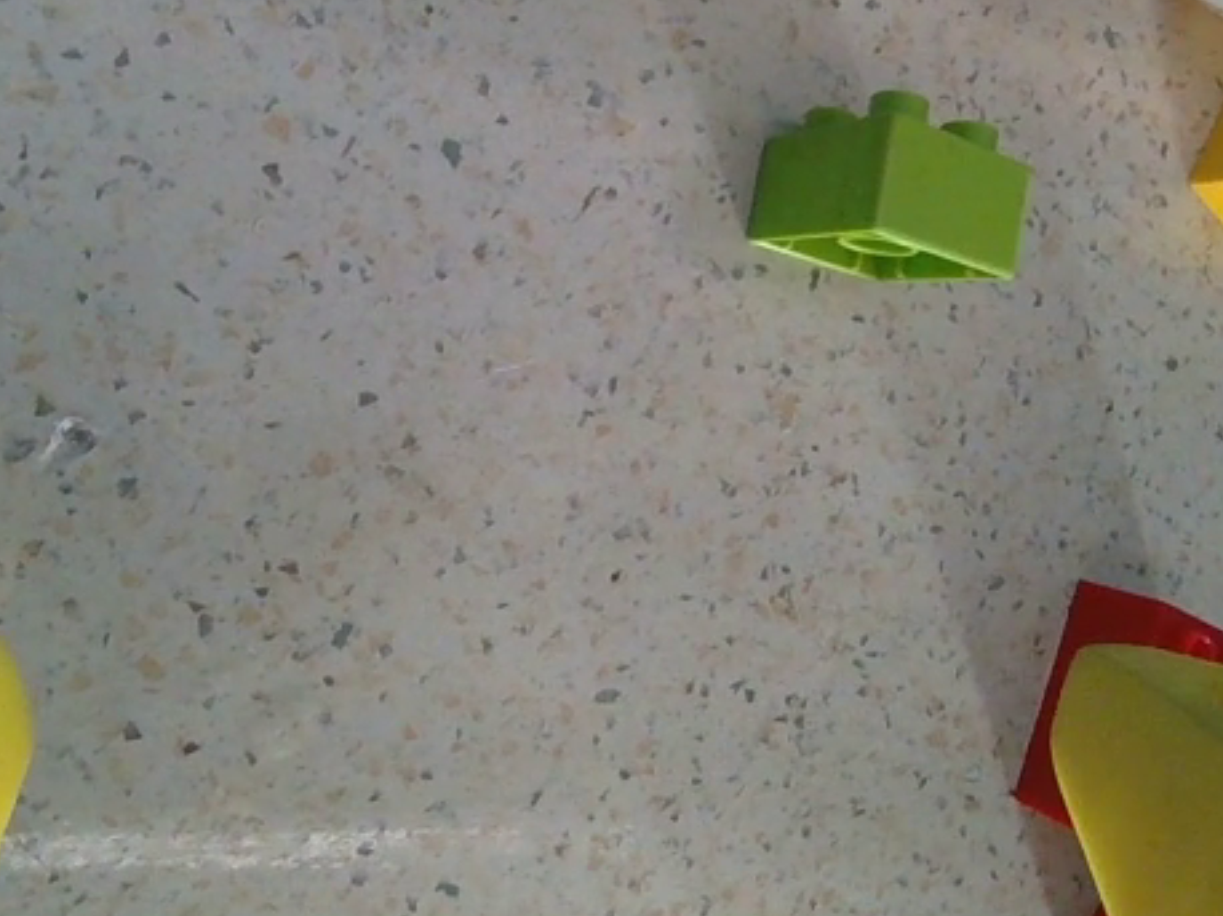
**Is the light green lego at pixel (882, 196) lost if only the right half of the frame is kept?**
No.

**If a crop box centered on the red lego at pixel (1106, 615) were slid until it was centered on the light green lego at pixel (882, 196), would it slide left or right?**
Left.

